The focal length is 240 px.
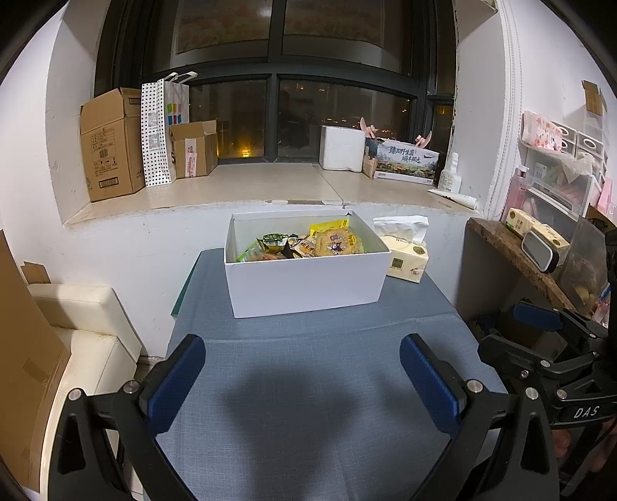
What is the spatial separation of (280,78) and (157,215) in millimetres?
790

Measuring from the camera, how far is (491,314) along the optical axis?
1.030m

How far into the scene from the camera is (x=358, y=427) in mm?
260

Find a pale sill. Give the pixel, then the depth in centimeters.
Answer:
(270, 185), 68.0 centimeters

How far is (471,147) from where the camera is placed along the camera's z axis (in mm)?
651

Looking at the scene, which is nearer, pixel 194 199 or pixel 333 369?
pixel 333 369

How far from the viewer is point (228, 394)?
29.1 cm

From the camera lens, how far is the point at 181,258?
24.12 inches

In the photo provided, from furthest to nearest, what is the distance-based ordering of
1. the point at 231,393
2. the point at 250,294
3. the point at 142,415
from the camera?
1. the point at 250,294
2. the point at 231,393
3. the point at 142,415

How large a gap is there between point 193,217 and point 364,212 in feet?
1.480

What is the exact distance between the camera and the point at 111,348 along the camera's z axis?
22.95 inches

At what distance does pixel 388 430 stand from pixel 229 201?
1.882ft

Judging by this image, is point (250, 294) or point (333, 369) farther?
point (250, 294)

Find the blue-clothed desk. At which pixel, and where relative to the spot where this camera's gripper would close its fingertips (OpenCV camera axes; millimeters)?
(309, 385), offset (7, 138, 184)

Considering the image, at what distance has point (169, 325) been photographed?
75.9 cm

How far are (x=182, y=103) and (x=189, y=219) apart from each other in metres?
0.623

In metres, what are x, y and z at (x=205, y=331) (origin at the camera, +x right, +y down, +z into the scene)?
(-0.174, 0.114, 0.384)

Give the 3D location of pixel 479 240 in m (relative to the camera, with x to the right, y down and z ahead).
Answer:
(0.670, -0.102, 0.724)

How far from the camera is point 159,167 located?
2.239 ft
